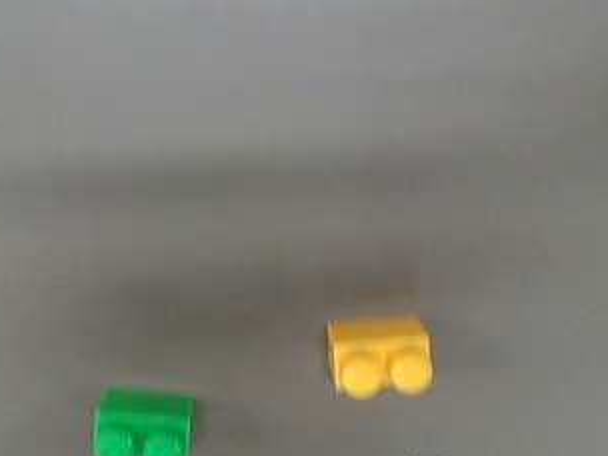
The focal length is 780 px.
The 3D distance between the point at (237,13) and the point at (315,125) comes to 8.7 centimeters.
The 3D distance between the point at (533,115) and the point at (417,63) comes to 8.4 centimeters.
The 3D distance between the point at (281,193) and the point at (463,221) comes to 12.3 centimeters.
